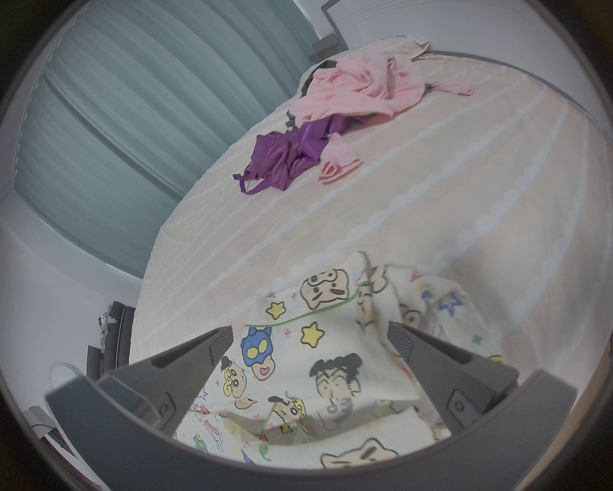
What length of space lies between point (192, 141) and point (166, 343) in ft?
4.547

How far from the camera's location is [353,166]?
0.729 ft

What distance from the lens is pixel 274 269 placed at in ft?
0.720

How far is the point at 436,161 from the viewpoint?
162 mm

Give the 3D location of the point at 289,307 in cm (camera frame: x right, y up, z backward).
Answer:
(-1.8, -6.6, -17.3)

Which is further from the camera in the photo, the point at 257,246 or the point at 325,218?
the point at 257,246

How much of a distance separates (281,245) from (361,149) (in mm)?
204

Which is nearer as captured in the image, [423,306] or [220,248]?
[423,306]

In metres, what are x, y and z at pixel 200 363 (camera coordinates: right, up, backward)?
(-0.047, -0.052, -0.056)

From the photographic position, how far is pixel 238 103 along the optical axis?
37.01 inches

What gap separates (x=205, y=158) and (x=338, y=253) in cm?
148.4

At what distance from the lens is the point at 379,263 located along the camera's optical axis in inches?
6.03

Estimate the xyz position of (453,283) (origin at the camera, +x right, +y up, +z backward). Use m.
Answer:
(0.124, -0.031, -0.109)

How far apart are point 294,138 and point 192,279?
383mm

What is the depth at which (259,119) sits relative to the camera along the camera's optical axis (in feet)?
3.550

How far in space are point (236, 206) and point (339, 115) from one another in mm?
302

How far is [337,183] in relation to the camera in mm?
234

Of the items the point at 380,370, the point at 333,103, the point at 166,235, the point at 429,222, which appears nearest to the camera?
the point at 380,370

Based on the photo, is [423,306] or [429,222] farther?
[429,222]

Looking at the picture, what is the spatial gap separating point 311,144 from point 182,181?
4.874 ft

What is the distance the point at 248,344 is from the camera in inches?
6.42

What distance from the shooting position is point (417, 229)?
0.479 ft

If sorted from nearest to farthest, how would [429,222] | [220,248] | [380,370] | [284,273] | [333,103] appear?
[380,370] < [429,222] < [284,273] < [333,103] < [220,248]
